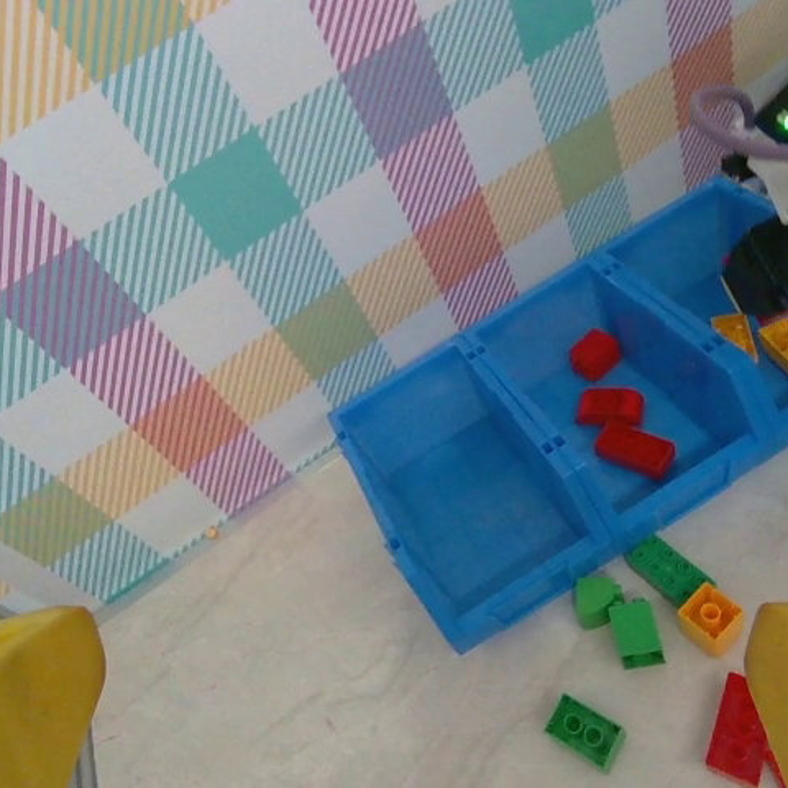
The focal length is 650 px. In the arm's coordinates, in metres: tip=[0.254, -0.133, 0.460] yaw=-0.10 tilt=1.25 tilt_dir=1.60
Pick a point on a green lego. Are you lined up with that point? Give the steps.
Green lego: at (581, 729)
Going straight down, the gripper lands: below the picture
Offset right in the picture: about -0.032 m
Offset up in the picture: about 0.109 m
Picture right, in the arm's axes = (cos(yaw), sin(yaw)) = (cos(-0.10), sin(-0.10)) = (0.995, -0.100)
Picture up, in the arm's axes = (-sin(yaw), cos(yaw)) = (0.100, 0.995)
Move = offset right * picture right + offset up * picture up = -0.032 * (0.995, -0.100) + 0.109 * (0.100, 0.995) = (-0.021, 0.112) m
Target = tip + move = (0.254, -0.133) + (-0.021, 0.112) = (0.233, -0.021) m
Distance to move = sqrt((-0.021)^2 + 0.112^2) = 0.114 m
Lined up (within 0.02 m)? 0.114 >= 0.02, so no
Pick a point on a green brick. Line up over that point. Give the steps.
Green brick: at (636, 636)
Going straight down, the gripper lands: below the picture
Offset right in the picture: about 0.021 m
Offset up in the picture: about 0.163 m
Picture right, in the arm's axes = (cos(yaw), sin(yaw)) = (cos(-0.10), sin(-0.10)) = (0.995, -0.100)
Picture up, in the arm's axes = (-sin(yaw), cos(yaw)) = (0.100, 0.995)
Move = offset right * picture right + offset up * picture up = 0.021 * (0.995, -0.100) + 0.163 * (0.100, 0.995) = (0.037, 0.160) m
Target = tip + move = (0.254, -0.133) + (0.037, 0.160) = (0.291, 0.027) m
Distance to move = sqrt(0.037^2 + 0.160^2) = 0.164 m
Lined up to begin with (within 0.02 m)? 0.164 >= 0.02, so no
